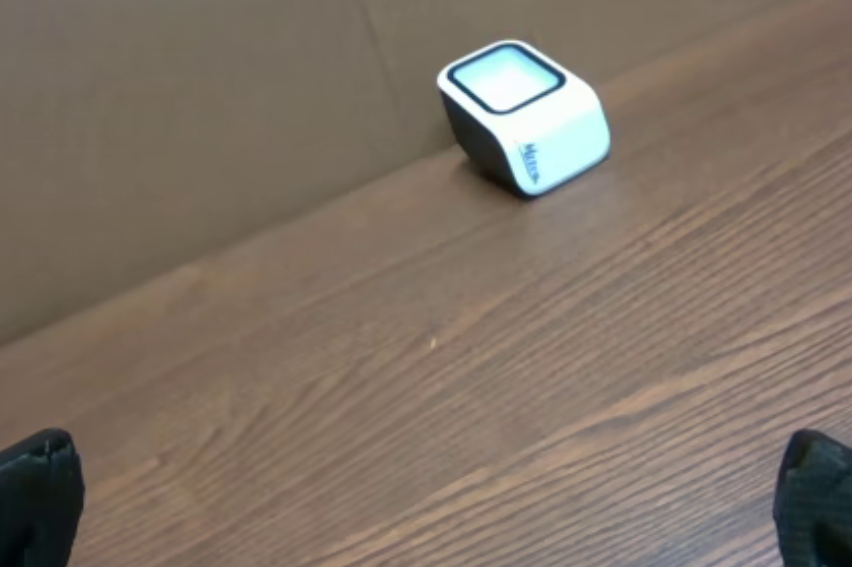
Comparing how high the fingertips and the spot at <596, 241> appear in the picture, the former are lower.
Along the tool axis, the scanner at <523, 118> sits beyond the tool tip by 41.0 cm.
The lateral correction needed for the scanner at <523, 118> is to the right.
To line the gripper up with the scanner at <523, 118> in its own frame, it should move 7.9 cm to the right and 6.8 cm down.
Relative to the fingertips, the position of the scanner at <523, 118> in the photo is higher.
